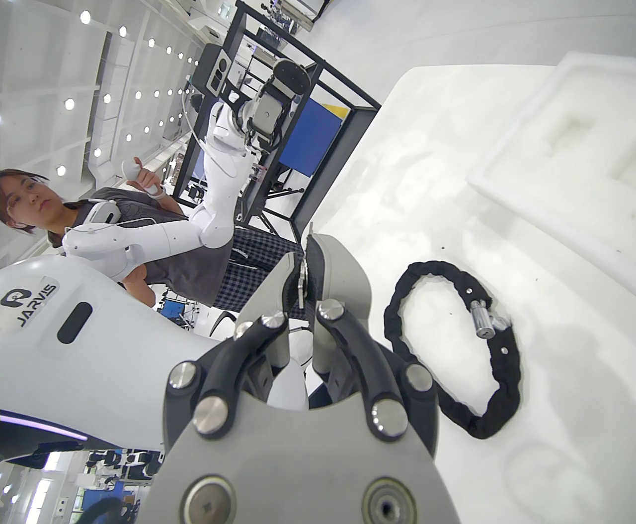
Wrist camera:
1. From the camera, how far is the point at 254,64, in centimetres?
437.5 cm.
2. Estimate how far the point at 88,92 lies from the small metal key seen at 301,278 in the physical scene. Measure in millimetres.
6607 mm.
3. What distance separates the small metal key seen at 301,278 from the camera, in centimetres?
11.3 cm.
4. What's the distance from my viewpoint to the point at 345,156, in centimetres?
114.2 cm.
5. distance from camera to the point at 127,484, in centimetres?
301.7 cm.
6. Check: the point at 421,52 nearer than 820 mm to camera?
No.
